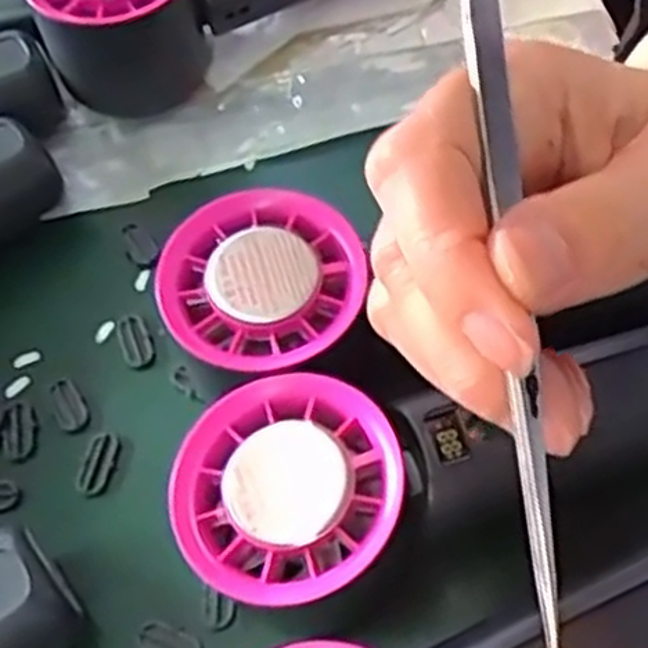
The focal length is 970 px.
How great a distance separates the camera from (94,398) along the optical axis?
32.5 cm

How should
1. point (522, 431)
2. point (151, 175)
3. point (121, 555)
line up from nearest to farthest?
point (522, 431), point (121, 555), point (151, 175)

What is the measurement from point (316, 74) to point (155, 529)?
0.178m

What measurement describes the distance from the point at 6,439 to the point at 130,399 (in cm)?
4.0

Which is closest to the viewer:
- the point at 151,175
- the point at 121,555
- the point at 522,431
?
the point at 522,431

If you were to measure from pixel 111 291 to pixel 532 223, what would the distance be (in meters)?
0.210

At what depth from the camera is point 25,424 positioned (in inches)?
12.78

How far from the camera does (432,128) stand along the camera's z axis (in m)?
0.167

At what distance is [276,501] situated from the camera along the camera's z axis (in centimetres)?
24.7

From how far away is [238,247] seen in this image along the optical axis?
0.276 metres

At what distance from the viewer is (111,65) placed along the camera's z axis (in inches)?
14.40

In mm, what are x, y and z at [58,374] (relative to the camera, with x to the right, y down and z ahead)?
(-86, 15, 332)

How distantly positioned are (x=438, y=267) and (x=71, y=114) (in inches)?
10.07

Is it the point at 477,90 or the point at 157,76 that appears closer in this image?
the point at 477,90

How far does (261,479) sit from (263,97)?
0.175m

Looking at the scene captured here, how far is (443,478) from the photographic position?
253mm

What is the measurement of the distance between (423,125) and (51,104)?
0.239 m

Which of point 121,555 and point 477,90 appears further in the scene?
point 121,555

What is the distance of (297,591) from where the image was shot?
236 mm

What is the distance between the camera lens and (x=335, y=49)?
373 mm

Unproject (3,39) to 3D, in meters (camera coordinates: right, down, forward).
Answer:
(-0.116, -0.105, 0.359)

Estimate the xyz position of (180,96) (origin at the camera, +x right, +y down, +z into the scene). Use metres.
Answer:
(-0.055, -0.089, 0.375)
